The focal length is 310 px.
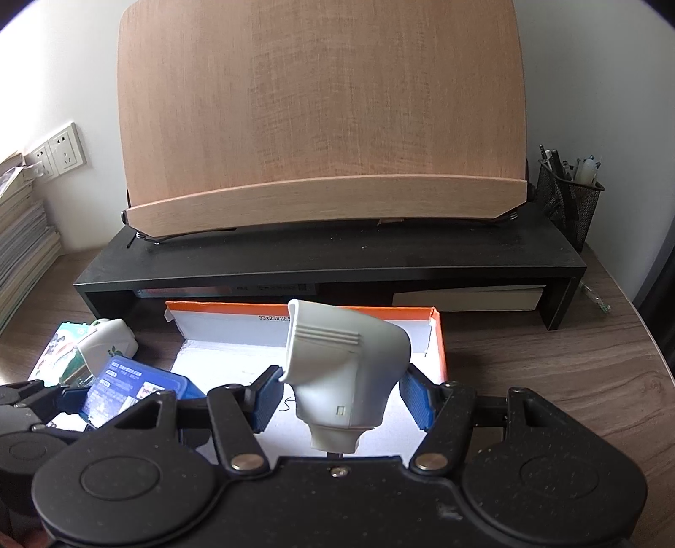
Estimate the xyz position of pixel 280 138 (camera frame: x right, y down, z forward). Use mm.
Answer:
(-49, -132, 240)

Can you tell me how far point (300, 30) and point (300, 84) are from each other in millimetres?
54

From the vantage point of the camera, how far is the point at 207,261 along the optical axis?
249 millimetres

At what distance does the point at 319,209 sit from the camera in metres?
0.25

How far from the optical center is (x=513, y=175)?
0.23 meters

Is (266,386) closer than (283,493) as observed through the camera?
No

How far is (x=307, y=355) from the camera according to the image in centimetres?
11.3

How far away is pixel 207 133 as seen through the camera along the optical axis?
0.787ft

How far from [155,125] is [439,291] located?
0.31 m

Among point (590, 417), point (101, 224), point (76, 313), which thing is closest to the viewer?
point (590, 417)

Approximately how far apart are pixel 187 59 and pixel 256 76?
0.253ft

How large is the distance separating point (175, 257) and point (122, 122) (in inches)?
6.54

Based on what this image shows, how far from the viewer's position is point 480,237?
23.7 cm

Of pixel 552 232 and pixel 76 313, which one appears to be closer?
pixel 552 232

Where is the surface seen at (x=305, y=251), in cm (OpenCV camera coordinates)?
(-2.6, -3.4, 24.4)

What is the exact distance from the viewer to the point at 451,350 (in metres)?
0.25

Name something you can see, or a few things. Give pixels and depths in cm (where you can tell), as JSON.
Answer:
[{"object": "mesh pen holder", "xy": [569, 197]}, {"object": "blue case", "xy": [135, 392]}, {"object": "wooden book stand", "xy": [325, 126], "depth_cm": 23.3}]

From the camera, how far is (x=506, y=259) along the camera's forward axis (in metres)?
0.21
